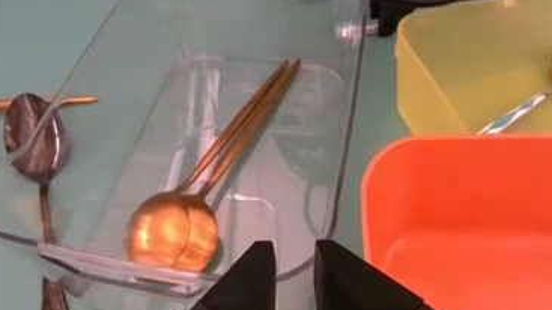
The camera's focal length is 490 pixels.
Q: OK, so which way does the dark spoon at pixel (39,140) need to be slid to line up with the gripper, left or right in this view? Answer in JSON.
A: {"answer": "right"}
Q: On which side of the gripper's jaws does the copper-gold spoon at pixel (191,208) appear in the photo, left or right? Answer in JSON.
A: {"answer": "left"}
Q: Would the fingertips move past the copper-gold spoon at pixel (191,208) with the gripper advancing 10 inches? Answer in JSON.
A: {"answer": true}
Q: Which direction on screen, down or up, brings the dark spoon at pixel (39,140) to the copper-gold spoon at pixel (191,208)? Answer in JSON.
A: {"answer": "down"}
